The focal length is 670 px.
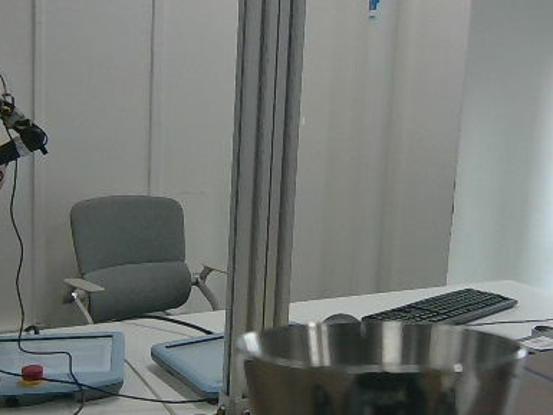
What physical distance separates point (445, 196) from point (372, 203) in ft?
1.212

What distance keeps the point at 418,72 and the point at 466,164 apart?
1.400 ft

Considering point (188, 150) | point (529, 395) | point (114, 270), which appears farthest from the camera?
point (188, 150)

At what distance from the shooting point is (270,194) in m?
0.674

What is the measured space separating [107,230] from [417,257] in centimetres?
121.3

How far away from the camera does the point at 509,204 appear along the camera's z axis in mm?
2715

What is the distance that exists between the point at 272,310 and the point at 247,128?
0.188 metres

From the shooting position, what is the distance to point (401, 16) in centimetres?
273.6

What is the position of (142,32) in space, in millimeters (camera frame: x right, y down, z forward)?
(-497, -655, 2549)

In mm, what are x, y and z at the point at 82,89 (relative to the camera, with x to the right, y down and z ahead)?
(-697, -424, 2466)

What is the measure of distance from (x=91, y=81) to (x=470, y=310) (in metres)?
1.641

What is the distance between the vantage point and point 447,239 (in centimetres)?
256.2

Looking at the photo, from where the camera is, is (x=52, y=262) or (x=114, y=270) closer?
(x=114, y=270)

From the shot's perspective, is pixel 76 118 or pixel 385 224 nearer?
pixel 76 118

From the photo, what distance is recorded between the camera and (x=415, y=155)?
269.4 centimetres

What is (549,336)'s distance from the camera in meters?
1.162

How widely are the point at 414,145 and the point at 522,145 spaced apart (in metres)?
0.451

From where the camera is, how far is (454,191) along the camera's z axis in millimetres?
2538

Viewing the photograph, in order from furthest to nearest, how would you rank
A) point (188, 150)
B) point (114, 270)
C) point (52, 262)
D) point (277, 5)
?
point (188, 150)
point (52, 262)
point (114, 270)
point (277, 5)

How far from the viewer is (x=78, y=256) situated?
2296 millimetres

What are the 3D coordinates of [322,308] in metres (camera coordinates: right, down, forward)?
(0.105, 0.230, 1.518)

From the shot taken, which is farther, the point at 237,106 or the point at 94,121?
the point at 94,121

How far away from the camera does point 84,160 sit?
2505mm
